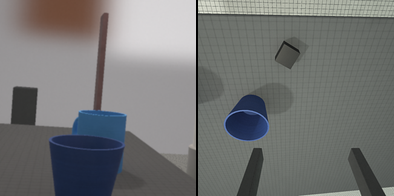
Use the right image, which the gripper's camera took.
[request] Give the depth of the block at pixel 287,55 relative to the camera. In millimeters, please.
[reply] around 268 mm
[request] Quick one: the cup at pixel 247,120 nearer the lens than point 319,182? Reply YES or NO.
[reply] YES
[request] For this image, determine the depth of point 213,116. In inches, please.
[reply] around 14 in
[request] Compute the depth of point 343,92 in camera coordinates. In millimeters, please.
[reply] around 363 mm
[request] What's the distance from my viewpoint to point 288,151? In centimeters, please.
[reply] around 48 cm
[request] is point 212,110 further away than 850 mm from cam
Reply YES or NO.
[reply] NO
